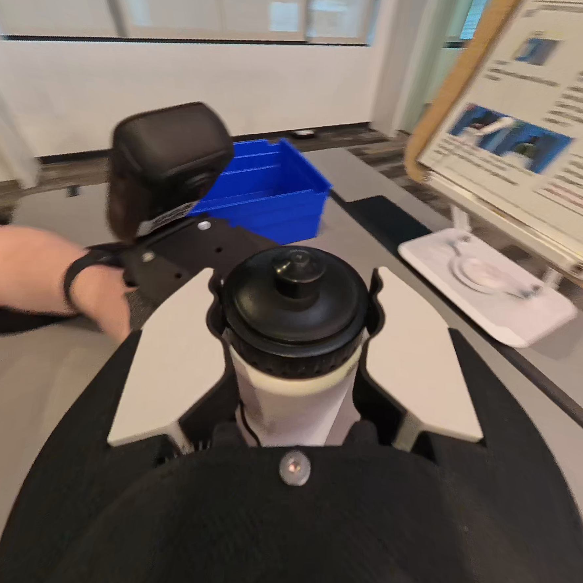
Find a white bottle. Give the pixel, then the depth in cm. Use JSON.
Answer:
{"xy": [291, 408], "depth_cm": 12.1}

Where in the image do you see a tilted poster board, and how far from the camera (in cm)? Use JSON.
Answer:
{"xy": [530, 103], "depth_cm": 26.3}

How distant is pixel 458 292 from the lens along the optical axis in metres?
0.39

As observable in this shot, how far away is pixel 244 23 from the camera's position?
7.063ft

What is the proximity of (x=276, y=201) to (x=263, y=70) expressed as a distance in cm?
278.6

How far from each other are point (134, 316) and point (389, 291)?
0.433 feet

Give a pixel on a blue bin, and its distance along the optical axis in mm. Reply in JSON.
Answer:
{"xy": [273, 199], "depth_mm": 369}

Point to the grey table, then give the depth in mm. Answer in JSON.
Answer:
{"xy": [44, 394], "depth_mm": 288}

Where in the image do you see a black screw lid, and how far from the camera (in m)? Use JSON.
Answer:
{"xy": [296, 316], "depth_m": 0.103}

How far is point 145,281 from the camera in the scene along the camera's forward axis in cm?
15.2

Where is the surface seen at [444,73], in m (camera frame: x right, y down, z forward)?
(1.893, -2.694, 3.125)

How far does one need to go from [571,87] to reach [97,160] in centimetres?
296.8

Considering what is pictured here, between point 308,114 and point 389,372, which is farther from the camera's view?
point 308,114

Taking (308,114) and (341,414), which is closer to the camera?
(341,414)

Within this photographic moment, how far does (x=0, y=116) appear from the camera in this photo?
1841 millimetres

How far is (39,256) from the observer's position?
274mm

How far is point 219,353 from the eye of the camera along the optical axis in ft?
0.27

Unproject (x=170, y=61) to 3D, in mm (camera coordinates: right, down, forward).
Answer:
(-963, -1850, 2091)

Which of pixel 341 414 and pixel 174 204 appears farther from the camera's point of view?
pixel 341 414

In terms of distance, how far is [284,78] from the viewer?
8.160 feet

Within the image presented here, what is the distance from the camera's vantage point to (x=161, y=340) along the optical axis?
0.283 feet

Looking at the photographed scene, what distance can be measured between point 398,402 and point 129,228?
15.1cm
